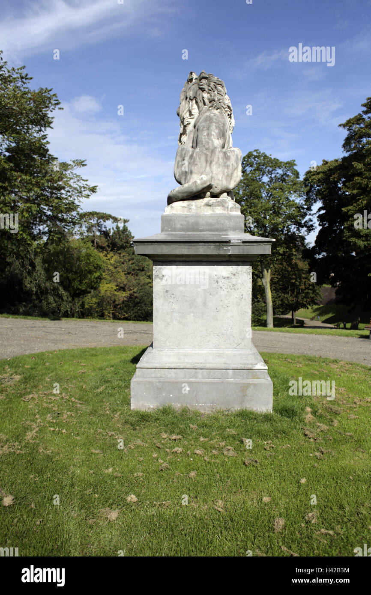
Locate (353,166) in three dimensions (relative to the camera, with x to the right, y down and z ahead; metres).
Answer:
(9.08, -7.10, 19.75)

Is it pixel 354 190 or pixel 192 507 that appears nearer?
pixel 192 507

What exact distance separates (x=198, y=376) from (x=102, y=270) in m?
22.7

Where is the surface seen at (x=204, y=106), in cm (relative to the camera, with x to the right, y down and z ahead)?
(27, -281, 536)

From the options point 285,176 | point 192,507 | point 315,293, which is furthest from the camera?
point 315,293

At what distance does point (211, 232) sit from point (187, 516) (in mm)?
3257

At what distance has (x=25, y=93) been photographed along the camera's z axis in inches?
601

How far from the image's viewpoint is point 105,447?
3.73m

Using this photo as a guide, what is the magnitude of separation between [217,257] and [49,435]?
2.84m

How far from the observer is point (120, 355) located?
8281mm

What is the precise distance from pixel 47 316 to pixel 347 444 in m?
20.6

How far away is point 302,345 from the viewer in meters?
11.0

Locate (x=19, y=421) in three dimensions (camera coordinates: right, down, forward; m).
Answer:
(-1.99, 1.49, 4.39)

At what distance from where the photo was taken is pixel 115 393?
205 inches

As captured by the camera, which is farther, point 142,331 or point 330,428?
point 142,331

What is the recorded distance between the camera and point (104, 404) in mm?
4859

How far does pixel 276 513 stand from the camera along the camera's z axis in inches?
107

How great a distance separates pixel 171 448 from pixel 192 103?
4766 mm

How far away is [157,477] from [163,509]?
441 millimetres

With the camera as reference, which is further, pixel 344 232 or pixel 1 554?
pixel 344 232

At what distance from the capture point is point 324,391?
18.6 ft

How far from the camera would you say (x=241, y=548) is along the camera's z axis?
7.83 feet

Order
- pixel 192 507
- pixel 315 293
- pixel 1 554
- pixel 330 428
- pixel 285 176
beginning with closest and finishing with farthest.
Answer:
pixel 1 554 < pixel 192 507 < pixel 330 428 < pixel 285 176 < pixel 315 293
